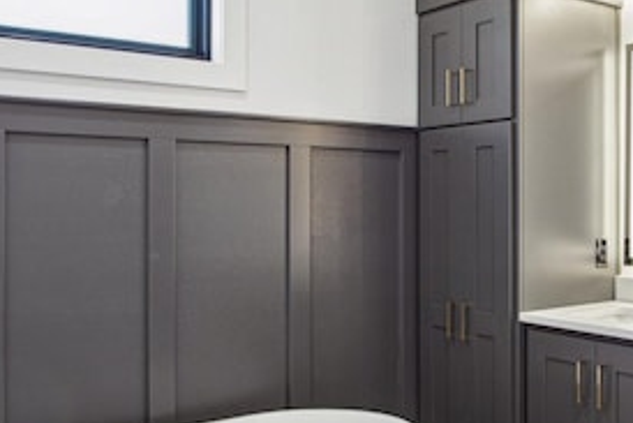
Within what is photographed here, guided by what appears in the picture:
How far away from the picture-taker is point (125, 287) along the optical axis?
2.93m

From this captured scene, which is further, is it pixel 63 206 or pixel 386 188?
pixel 386 188

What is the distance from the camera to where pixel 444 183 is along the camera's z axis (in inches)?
131

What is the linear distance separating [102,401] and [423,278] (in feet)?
4.46

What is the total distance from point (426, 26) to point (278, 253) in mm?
1180

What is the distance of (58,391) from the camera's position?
2816 mm

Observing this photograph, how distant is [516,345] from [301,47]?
1452 mm

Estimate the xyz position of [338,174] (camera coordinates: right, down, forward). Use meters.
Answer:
(0.10, -0.15, 3.33)

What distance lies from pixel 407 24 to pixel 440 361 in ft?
4.85

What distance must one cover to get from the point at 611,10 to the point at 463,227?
1126 mm

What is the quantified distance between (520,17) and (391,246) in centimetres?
112

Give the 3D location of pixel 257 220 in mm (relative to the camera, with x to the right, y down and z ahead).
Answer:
(-212, 36, 3153)

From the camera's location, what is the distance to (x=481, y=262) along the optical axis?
123 inches

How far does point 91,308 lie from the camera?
2870 mm

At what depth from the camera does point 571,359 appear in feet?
9.02

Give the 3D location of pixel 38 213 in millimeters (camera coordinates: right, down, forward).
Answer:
(-882, 8, 2786)

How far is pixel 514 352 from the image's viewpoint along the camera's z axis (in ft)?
9.75

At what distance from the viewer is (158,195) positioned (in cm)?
296

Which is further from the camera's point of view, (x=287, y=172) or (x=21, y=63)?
(x=287, y=172)

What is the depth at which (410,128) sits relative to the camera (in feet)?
11.4

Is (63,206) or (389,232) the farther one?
(389,232)
